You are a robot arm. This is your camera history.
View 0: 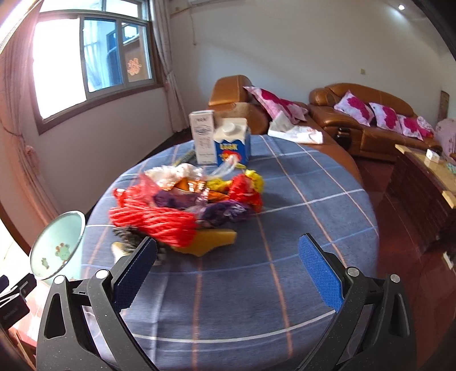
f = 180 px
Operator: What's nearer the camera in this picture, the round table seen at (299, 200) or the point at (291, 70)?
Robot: The round table seen at (299, 200).
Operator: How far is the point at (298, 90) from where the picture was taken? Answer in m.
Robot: Around 2.16 m.
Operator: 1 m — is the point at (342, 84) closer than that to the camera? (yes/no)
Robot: No.
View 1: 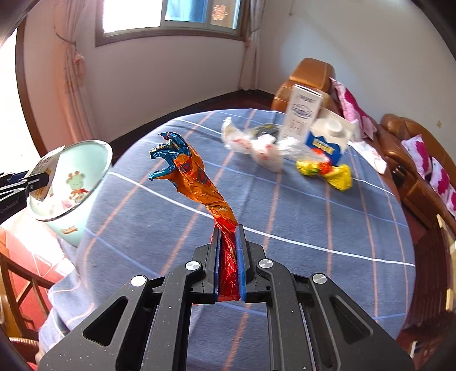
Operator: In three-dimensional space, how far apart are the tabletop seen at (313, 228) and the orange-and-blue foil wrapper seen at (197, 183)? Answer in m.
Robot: Around 0.18 m.
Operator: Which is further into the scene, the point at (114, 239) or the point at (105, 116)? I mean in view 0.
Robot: The point at (105, 116).
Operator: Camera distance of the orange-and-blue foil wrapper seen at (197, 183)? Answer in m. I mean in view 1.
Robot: Around 0.12 m.
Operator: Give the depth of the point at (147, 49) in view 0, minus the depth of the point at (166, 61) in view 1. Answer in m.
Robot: 0.54 m.
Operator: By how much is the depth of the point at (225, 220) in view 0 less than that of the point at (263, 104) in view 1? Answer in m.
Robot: 2.05 m.
